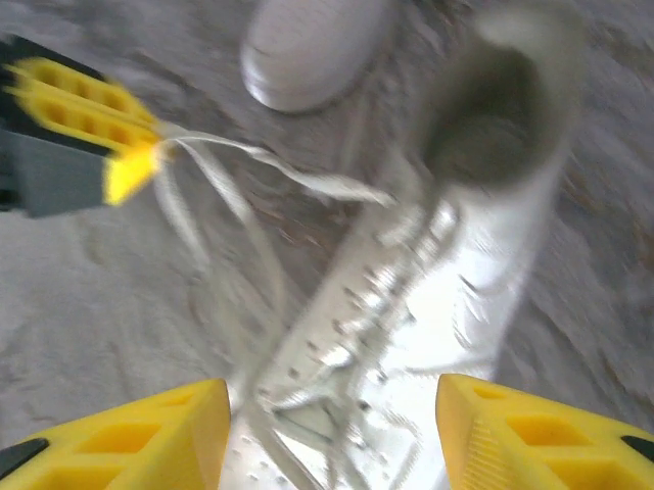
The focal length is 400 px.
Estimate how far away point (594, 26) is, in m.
0.296
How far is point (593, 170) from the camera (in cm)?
24.8
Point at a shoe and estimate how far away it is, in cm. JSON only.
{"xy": [308, 48], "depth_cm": 26.8}
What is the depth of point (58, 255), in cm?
28.9
